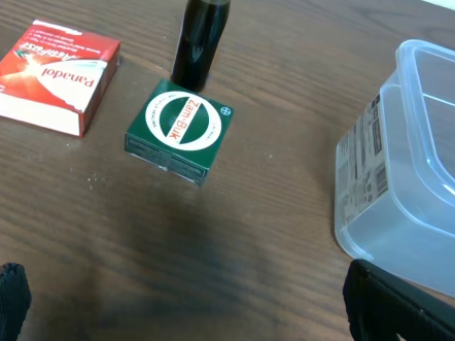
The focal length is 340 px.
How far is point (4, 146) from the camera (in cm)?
23.1
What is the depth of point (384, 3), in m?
0.483
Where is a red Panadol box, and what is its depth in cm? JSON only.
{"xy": [46, 82], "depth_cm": 23.4}
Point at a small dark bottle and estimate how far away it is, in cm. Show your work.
Position in the image: (209, 4)
Endpoints: (182, 23), (221, 34)
Apparent size = sqrt((221 - 182)^2 + (34 - 23)^2) = 41 px
True size: about 3.0 cm
Depth = focal length * true size / apparent size = 340 * 3.0 / 41 = 24.9 cm
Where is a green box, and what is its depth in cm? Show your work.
Position in the image: (177, 130)
Endpoints: (138, 113), (219, 147)
Apparent size = sqrt((219 - 138)^2 + (147 - 113)^2) = 88 px
True size: about 6.2 cm
Depth = focal length * true size / apparent size = 340 * 6.2 / 88 = 24.0 cm
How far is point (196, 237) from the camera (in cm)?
21.9
